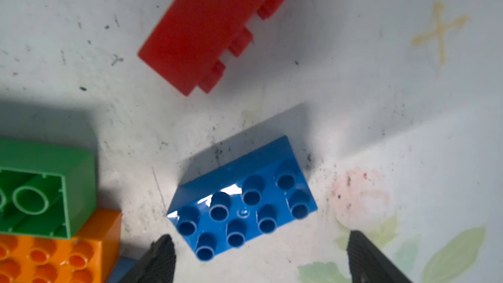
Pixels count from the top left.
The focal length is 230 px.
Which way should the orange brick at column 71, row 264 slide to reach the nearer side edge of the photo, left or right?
Left.
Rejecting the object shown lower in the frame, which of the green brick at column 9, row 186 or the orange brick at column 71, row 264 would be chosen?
The green brick.
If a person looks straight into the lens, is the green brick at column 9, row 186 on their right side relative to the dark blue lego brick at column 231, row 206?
Yes.
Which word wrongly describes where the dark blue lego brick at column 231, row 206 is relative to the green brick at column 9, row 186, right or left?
Left.
